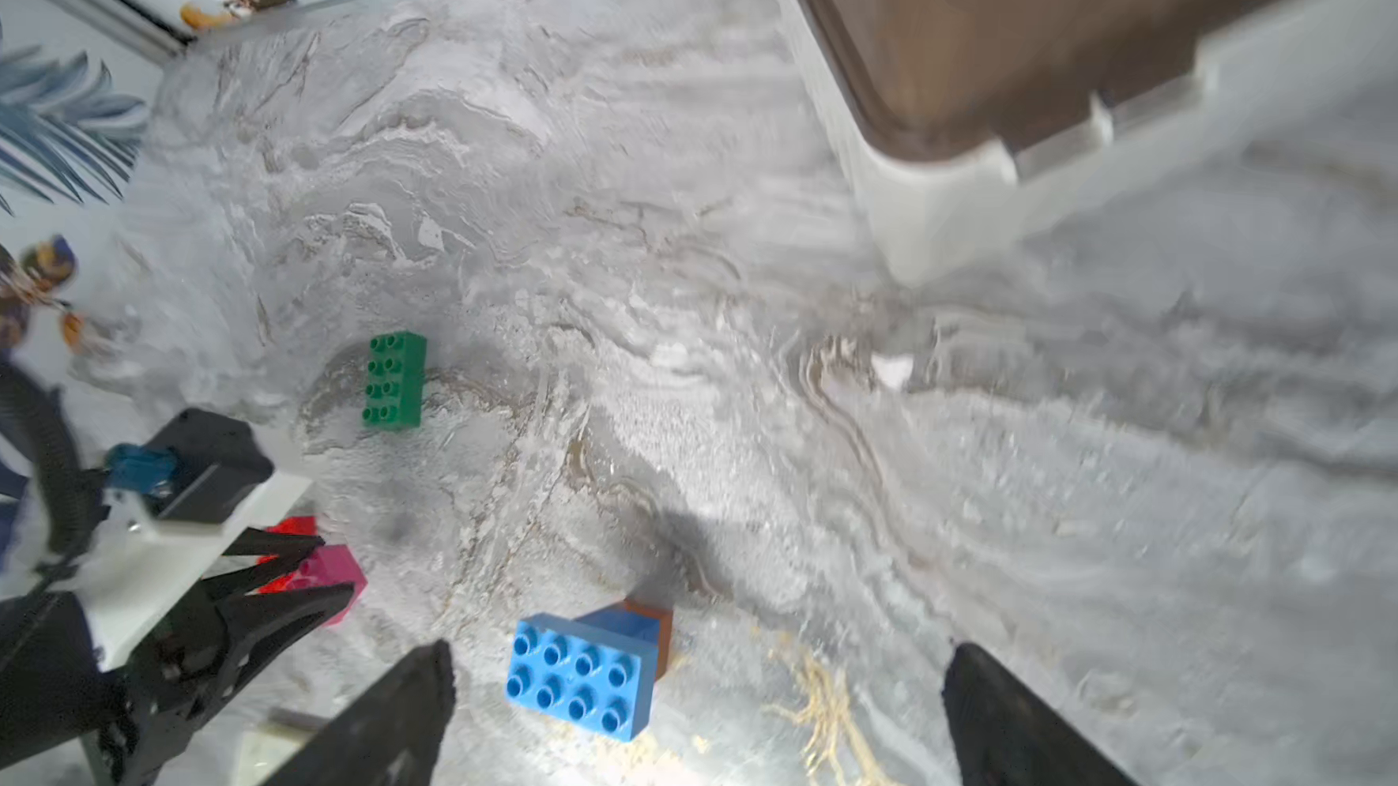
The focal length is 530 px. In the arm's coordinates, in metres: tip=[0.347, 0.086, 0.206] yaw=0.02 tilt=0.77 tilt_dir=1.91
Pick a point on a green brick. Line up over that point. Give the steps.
Green brick: pixel (398, 351)
Where the gripper would land: (811, 582)
Gap right in the picture: about -0.280 m
Gap up in the picture: about 0.137 m
Picture right, in the arm's axes = (cos(yaw), sin(yaw)) = (cos(0.02), sin(0.02)) = (1.000, 0.020)
Picture up, in the arm's axes = (-sin(yaw), cos(yaw)) = (-0.020, 1.000)
Move = gap right * picture right + gap up * picture up = -0.280 * (1.000, 0.020) + 0.137 * (-0.020, 1.000) = (-0.283, 0.131) m
Target = tip + move = (0.347, 0.086) + (-0.283, 0.131) = (0.064, 0.217) m
Distance to move = sqrt((-0.283)^2 + 0.131^2) = 0.312 m
Lined up before the move (within 0.02 m)? 0.312 >= 0.02, so no
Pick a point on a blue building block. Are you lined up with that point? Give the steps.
Blue building block: pixel (582, 671)
Where the gripper would land: (811, 582)
Gap right in the picture: about -0.090 m
Gap up in the picture: about -0.029 m
Picture right, in the arm's axes = (cos(yaw), sin(yaw)) = (cos(0.02), sin(0.02)) = (1.000, 0.020)
Picture up, in the arm's axes = (-sin(yaw), cos(yaw)) = (-0.020, 1.000)
Move = gap right * picture right + gap up * picture up = -0.090 * (1.000, 0.020) + (-0.029) * (-0.020, 1.000) = (-0.089, -0.031) m
Target = tip + move = (0.347, 0.086) + (-0.089, -0.031) = (0.258, 0.055) m
Distance to move = sqrt((-0.089)^2 + (-0.031)^2) = 0.094 m
Lined up (within 0.02 m)? 0.094 >= 0.02, so no
